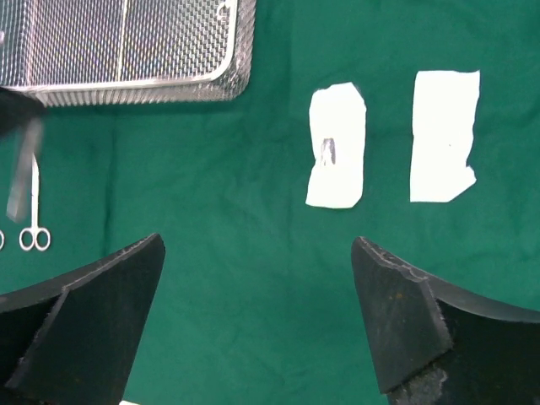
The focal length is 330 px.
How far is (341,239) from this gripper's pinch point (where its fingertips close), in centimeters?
18.1

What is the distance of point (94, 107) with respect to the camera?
16.09 inches

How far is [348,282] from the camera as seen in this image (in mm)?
310

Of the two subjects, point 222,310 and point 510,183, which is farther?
point 222,310

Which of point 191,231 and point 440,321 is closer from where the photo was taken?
point 440,321

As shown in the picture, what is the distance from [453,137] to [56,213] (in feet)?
1.507

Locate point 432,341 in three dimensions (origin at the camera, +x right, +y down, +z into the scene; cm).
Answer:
(3.8, 3.1, 7.6)

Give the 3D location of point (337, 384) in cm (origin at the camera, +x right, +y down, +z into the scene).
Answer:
(6.3, 16.6, 30.9)

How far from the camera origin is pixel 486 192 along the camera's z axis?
10.95 inches

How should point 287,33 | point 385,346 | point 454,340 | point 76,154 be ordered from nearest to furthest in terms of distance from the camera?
point 454,340, point 385,346, point 287,33, point 76,154

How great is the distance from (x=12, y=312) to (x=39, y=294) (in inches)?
0.64

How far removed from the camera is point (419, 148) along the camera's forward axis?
29.4 centimetres

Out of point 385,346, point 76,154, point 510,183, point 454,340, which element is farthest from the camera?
point 76,154

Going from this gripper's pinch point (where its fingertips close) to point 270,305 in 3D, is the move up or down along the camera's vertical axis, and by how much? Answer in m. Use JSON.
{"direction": "down", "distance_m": 0.082}

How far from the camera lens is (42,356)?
71 mm

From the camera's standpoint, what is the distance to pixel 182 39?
1.226 feet

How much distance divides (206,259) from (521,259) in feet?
0.948

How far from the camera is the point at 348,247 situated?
1.021 ft

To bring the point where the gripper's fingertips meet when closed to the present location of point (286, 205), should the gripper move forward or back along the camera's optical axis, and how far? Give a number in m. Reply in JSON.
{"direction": "forward", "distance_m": 0.182}

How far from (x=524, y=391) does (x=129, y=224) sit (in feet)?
1.288

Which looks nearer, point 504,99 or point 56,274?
point 504,99

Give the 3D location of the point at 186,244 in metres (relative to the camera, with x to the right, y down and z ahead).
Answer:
(-0.092, 0.040, 0.364)

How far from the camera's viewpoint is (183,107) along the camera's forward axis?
37.1 centimetres

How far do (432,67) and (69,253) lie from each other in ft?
1.487

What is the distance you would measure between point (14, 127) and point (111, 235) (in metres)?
0.164

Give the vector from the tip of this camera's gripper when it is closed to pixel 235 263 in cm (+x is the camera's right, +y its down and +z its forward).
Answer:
(-3.0, 4.2, 19.6)

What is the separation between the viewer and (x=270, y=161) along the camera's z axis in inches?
13.30
